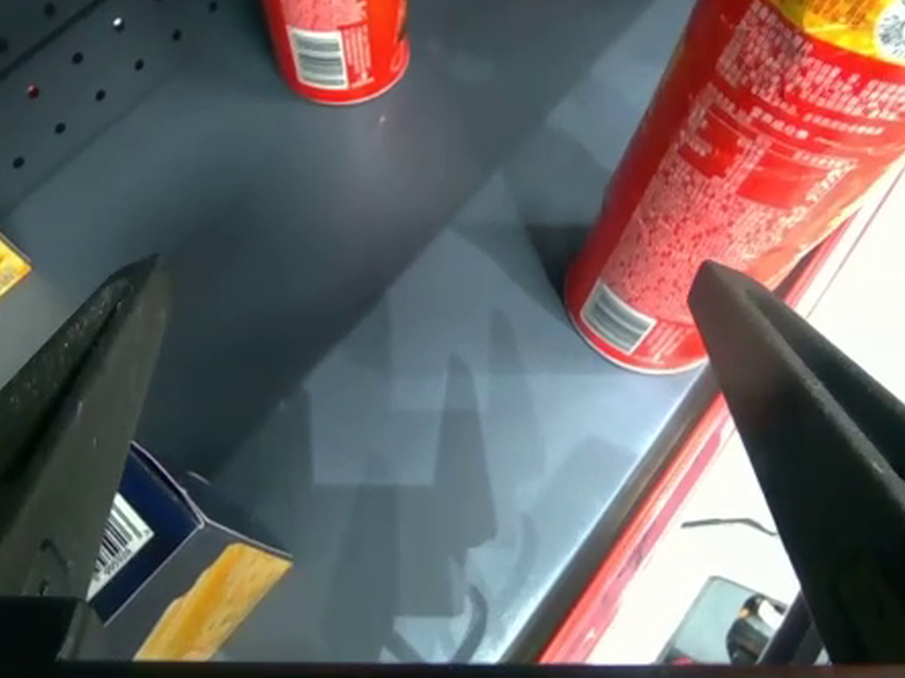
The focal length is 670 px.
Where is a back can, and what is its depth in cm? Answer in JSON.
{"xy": [334, 17], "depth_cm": 26.8}
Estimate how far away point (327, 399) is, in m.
0.266
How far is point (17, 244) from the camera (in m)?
0.306
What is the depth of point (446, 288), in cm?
28.3
